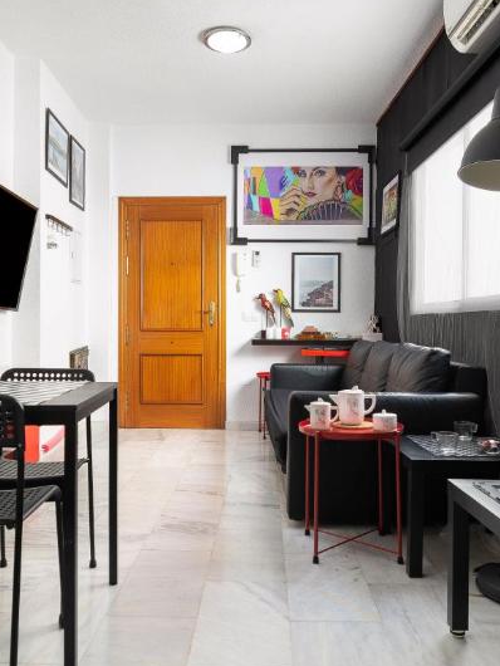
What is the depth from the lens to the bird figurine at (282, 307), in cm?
603.5
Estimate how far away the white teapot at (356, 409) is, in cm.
280.5
